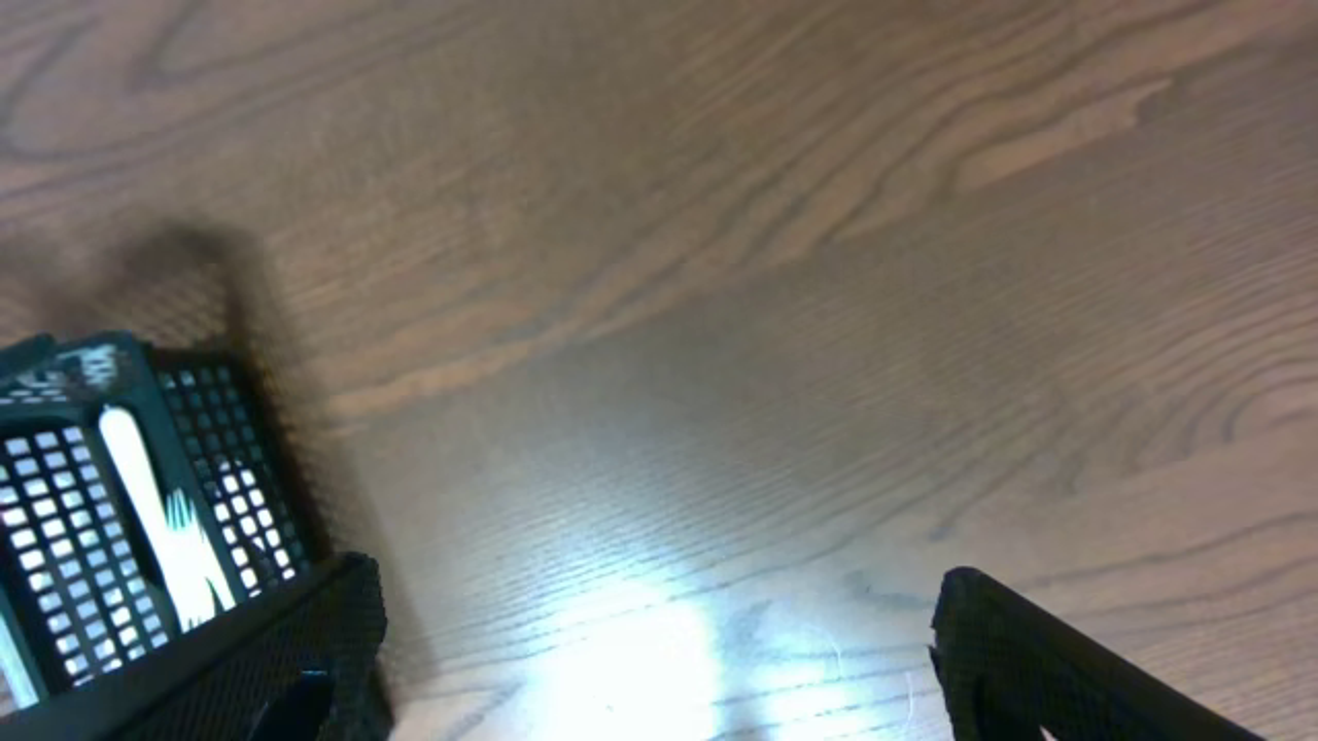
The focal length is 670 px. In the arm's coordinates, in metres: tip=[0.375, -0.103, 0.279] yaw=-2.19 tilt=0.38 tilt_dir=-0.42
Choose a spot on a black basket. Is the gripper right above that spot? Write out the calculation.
Black basket: pixel (89, 616)
Going straight down, the gripper lands at: (695, 400)
Error right in the picture ≈ -0.338 m
Error up in the picture ≈ -0.122 m
Picture right, in the arm's axes = (cos(yaw), sin(yaw)) = (cos(-2.19), sin(-2.19)) = (-0.580, -0.814)
Picture up, in the arm's axes = (-sin(yaw), cos(yaw)) = (0.814, -0.580)
Move = error right × picture right + error up × picture up = -0.338 × (-0.580, -0.814) + (-0.122) × (0.814, -0.580) = (0.097, 0.346) m
Goal = tip + move = (0.375, -0.103) + (0.097, 0.346) = (0.472, 0.243) m
Distance to move = √(0.097² + 0.346²) = 0.359 m
Lined up (within 0.02 m)? 0.359 ≥ 0.02, so no
